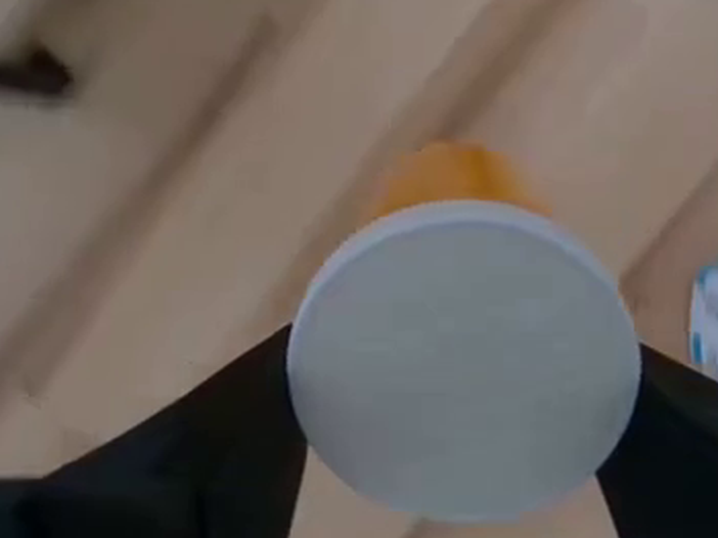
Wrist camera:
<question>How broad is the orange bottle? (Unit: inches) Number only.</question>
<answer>1.8</answer>
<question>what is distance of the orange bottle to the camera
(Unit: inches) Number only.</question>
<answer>3.3</answer>
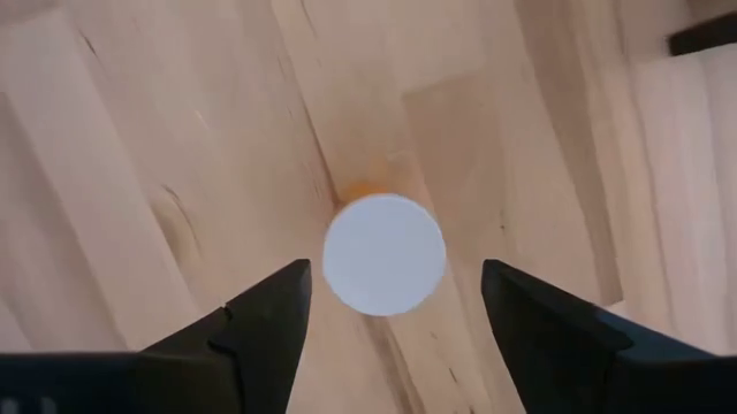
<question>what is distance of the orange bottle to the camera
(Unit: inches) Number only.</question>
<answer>5.4</answer>
